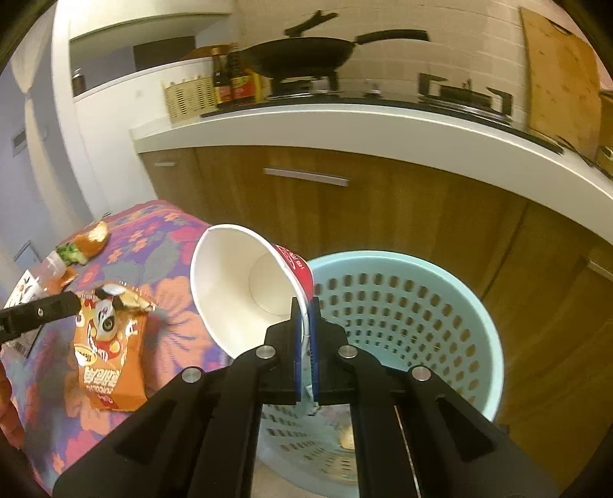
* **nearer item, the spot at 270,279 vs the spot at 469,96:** spot at 270,279
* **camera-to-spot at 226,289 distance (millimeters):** 135
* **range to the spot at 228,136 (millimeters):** 355
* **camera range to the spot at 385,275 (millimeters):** 289
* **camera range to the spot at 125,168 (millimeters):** 608
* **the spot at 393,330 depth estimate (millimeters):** 337
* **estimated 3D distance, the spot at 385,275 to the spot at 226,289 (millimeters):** 216
